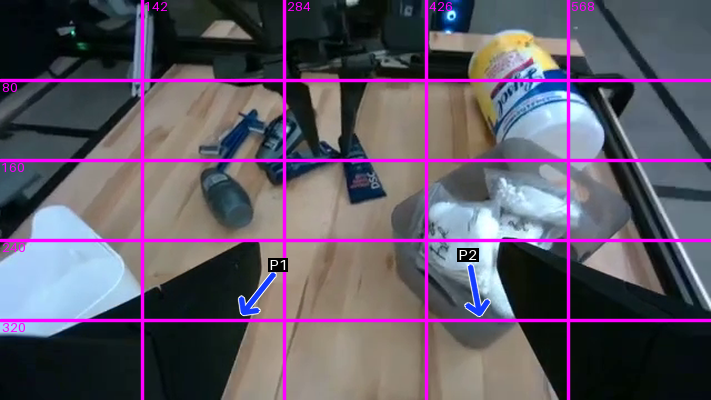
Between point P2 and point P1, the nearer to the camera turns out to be point P1.
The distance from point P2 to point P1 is 23.5 cm.
